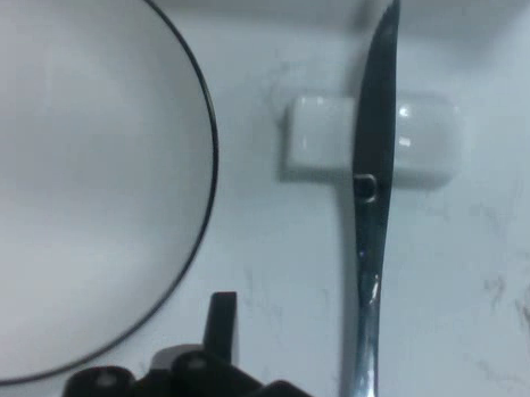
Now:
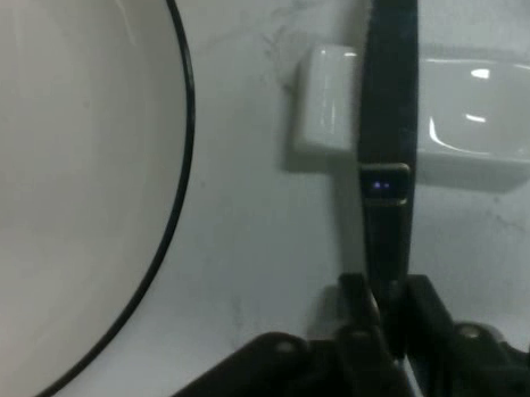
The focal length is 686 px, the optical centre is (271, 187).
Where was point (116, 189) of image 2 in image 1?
[165, 199]
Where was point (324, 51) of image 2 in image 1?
[304, 99]
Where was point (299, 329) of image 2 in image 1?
[294, 291]
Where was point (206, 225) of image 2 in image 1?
[227, 221]
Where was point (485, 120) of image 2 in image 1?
[410, 143]
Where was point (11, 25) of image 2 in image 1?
[88, 89]
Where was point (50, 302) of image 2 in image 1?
[123, 277]
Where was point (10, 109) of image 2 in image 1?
[90, 147]
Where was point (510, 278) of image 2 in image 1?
[438, 249]
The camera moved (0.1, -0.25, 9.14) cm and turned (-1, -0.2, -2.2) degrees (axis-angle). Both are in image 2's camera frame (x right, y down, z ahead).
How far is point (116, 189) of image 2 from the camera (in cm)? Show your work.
Same point in image 1: (165, 199)
Lens distortion: small
With the camera's turn undone = (165, 199) rotated by (1, 0.2, 2.2) degrees = (167, 183)
Shift in x = 167 - 116 = 51 px
Pixels from centre = 167 - 271 = -104 px
Depth = (focal length * move right - pixels from centre * move ahead) / shift = (686 * 0.1 - (-104) * 9.14) / 51 = (68.6 - (-950.56)) / 51 = 1019.16 / 51 = 20.0 cm
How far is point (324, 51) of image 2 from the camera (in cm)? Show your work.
Same point in image 1: (304, 99)
Lens distortion: small
With the camera's turn undone = (304, 99) rotated by (1, 0.2, 2.2) degrees = (310, 88)
Shift in y = 88 - 51 = 37 px
Pixels from centre = 88 - 187 = -99 px
Depth = (focal length * move down - pixels from centre * move ahead) / shift = (686 * (-0.25) - (-99) * 9.14) / 37 = (-171.5 - (-904.86)) / 37 = 733.36 / 37 = 19.8 cm
